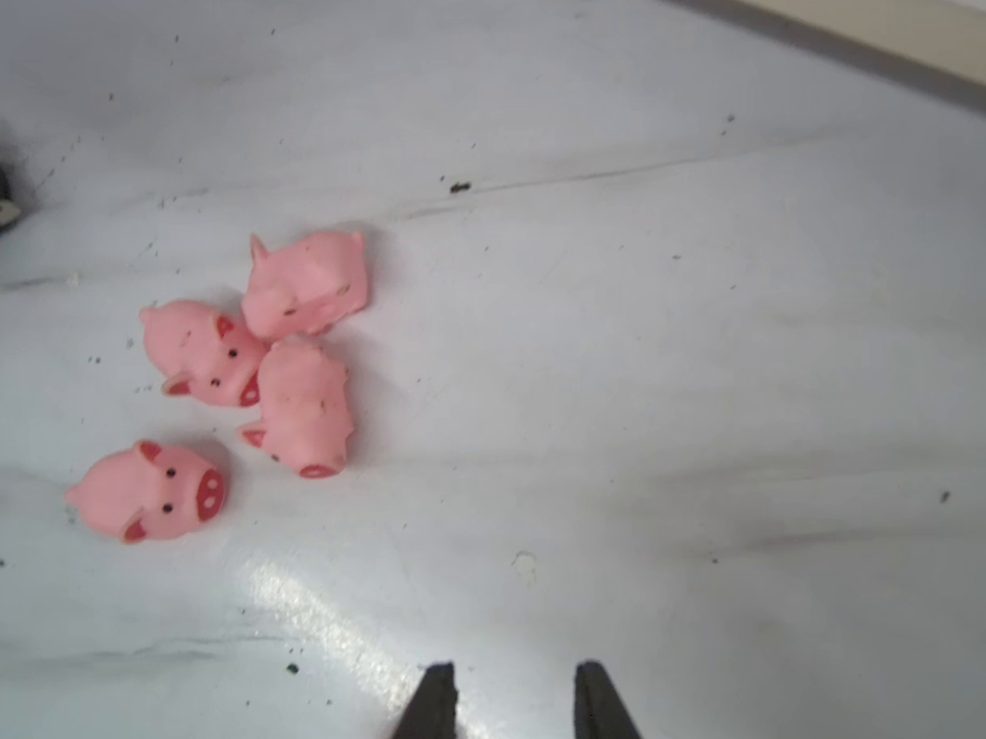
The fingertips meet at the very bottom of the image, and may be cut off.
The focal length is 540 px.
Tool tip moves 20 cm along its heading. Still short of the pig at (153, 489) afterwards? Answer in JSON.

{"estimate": false}

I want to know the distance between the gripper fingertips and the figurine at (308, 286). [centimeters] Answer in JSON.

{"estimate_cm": 14.1}

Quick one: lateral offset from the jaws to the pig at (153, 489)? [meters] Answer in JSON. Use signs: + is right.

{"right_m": -0.120}

